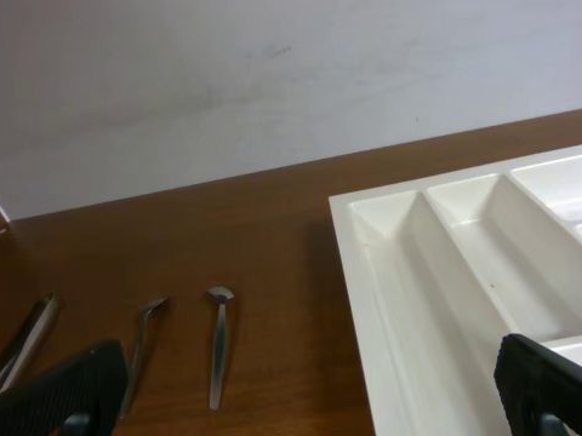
**How far away does the spot at (294, 269) sit from the point where this was shot?
(A) 40 centimetres (B) 58 centimetres (C) 20 centimetres (D) 28 centimetres**
A

**What's the camera depth reading for the spot at (80, 233)?
(A) 96 centimetres (B) 251 centimetres (C) 59 centimetres (D) 155 centimetres**
C

**Please give distance of the spot at (294, 269) from the spot at (421, 396).
(A) 10 centimetres (B) 18 centimetres**
B

**What's the distance to the spot at (536, 49) from the camera position?
(A) 25 centimetres (B) 114 centimetres (C) 53 centimetres (D) 12 centimetres**
C

**the spot at (540, 144) or the spot at (330, 405) nearer to camera
(A) the spot at (540, 144) (B) the spot at (330, 405)**
B

**In this picture, how far from the camera is the spot at (515, 122)?
(A) 10 centimetres (B) 58 centimetres (C) 18 centimetres (D) 32 centimetres**
B

**Please tell me the depth of the spot at (421, 396) as seen from the camera.
(A) 16 centimetres (B) 42 centimetres (C) 10 centimetres (D) 26 centimetres**
D

